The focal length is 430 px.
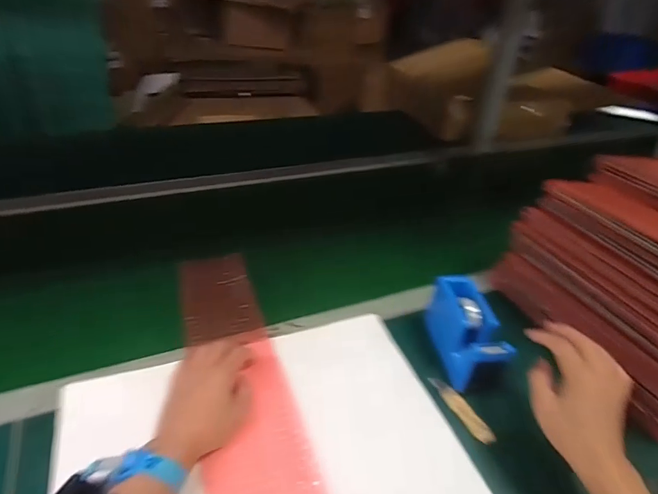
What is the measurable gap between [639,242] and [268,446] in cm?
47.1

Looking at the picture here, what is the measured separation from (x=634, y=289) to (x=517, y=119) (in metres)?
1.01

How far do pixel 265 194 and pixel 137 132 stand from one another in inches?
64.26

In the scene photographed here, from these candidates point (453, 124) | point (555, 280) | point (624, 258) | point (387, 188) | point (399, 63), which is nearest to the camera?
point (624, 258)

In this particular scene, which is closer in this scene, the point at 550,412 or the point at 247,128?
the point at 550,412

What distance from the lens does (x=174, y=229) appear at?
907mm

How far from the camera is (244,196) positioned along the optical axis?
97.0 cm

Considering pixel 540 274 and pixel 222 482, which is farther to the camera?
pixel 540 274

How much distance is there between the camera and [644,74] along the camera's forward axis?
5.434ft

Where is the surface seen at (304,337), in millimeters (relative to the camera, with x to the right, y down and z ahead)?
(-31, 119, 560)

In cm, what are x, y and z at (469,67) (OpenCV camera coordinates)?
(40.3, -51.5, 122.4)

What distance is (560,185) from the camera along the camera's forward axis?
0.58 metres

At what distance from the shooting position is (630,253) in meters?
0.50

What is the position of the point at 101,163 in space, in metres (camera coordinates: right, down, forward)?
(-1.215, -0.447, 2.286)

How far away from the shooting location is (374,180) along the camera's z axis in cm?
101.7

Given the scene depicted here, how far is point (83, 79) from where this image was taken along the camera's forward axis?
2.22 m

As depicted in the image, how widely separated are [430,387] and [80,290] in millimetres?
625

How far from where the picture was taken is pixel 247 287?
0.64m

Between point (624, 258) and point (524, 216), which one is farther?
point (524, 216)

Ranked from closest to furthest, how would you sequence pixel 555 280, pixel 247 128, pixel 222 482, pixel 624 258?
pixel 222 482 < pixel 624 258 < pixel 555 280 < pixel 247 128

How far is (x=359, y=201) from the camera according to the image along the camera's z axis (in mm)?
1026

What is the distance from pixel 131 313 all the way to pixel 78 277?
122 mm

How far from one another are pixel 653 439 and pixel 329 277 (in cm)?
67.7
